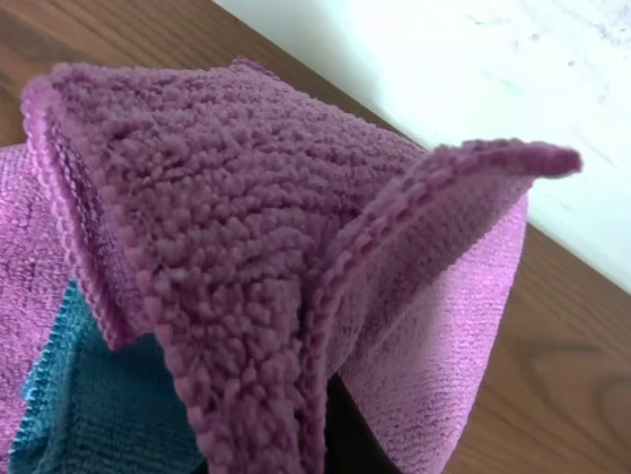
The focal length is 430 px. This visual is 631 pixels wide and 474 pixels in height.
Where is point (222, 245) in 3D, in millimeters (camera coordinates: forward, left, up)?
(71, 16, -1)

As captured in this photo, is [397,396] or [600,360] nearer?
[397,396]

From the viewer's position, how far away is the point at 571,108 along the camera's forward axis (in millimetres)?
289

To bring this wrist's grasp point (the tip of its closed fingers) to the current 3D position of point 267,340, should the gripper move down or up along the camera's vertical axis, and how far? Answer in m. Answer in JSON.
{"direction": "up", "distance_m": 0.018}

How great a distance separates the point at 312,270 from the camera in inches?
3.01

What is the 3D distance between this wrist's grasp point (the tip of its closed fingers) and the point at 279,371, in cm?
3.3

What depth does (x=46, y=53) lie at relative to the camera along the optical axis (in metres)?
0.200

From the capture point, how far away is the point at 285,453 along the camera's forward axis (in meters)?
0.061

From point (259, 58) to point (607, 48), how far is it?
20.0cm

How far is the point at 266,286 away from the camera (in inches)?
2.77

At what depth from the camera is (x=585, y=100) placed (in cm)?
28.0

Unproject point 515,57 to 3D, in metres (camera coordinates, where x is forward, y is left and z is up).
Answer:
(0.269, -0.124, 0.112)

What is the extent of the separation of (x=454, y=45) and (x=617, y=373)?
315mm

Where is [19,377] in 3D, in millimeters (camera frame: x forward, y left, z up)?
(128, 92, -44)

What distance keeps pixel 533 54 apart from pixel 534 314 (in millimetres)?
192

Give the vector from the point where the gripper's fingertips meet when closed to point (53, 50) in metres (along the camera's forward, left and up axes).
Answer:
(0.106, 0.123, 0.125)

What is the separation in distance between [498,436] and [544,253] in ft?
0.498

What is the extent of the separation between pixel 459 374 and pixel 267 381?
11.3 cm

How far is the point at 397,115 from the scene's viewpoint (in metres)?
0.314

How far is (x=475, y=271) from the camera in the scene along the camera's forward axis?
6.20 inches

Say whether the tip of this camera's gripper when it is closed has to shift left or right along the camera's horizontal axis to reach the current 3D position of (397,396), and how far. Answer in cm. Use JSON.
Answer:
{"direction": "right", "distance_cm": 3.1}

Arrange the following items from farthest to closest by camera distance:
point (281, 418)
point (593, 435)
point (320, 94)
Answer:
point (593, 435) > point (320, 94) > point (281, 418)

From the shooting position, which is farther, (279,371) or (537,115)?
(537,115)

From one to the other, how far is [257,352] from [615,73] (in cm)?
29.1

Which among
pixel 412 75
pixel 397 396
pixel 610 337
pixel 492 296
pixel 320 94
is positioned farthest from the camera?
pixel 610 337

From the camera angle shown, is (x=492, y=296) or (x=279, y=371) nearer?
(x=279, y=371)

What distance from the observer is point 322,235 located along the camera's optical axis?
8.1 centimetres
